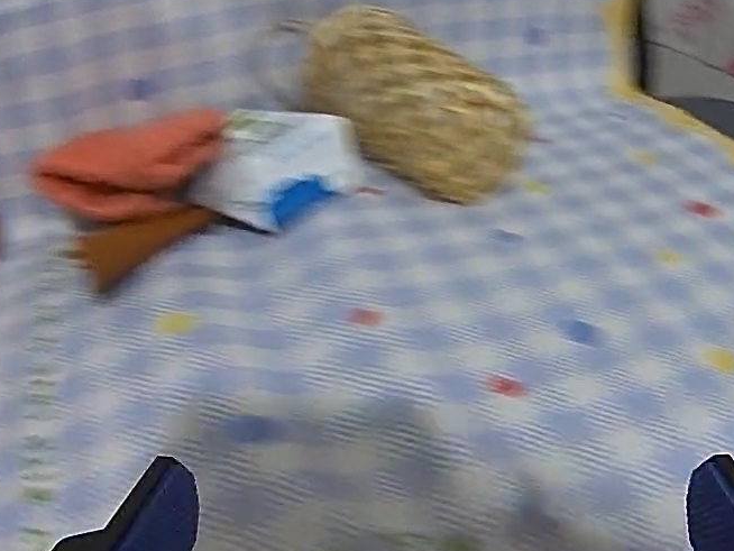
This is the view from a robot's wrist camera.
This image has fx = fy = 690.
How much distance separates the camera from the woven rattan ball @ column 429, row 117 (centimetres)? About 34.7cm
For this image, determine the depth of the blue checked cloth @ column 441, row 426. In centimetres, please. About 23.6cm
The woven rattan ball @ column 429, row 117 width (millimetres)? About 75mm
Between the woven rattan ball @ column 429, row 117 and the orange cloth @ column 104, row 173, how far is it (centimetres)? About 17.2cm
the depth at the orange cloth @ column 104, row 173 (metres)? About 0.327m
